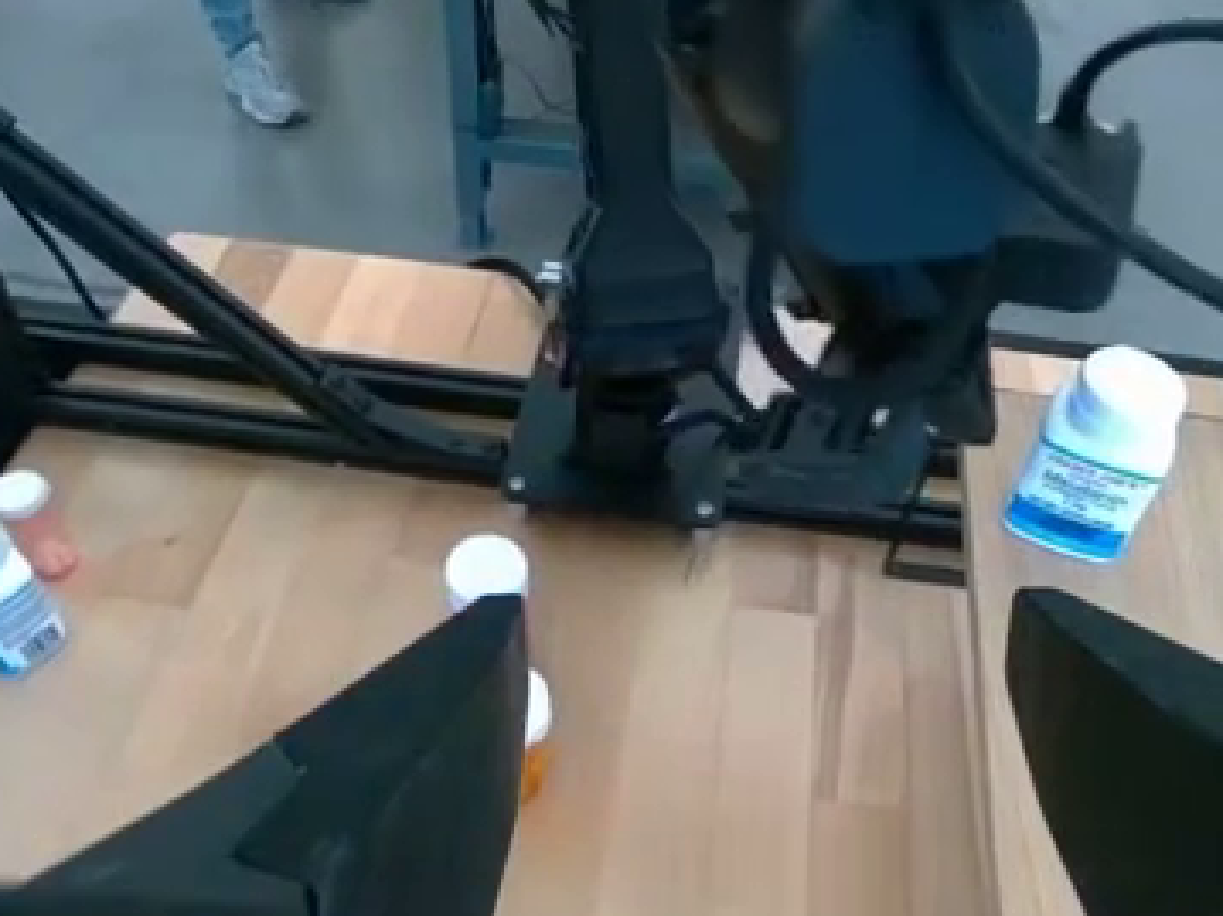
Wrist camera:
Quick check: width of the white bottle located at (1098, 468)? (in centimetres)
4.8 centimetres
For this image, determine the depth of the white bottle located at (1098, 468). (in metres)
0.418 metres
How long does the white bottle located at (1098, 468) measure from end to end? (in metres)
0.087 metres
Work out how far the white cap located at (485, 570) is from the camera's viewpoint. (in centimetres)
51.2 centimetres
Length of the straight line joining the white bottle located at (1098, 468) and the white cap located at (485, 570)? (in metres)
0.272 metres
